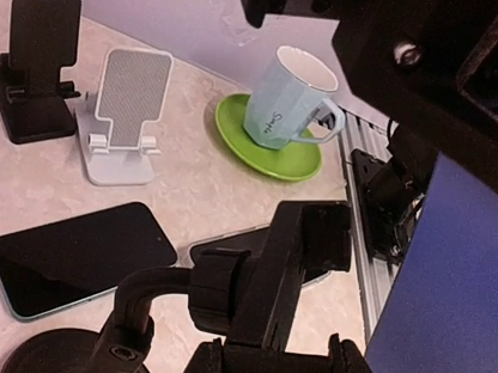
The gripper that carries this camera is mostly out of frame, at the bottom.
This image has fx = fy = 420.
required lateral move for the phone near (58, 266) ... Left.
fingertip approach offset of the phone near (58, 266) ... 15 centimeters.
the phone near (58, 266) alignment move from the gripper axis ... Left 16 centimeters; down 12 centimeters.
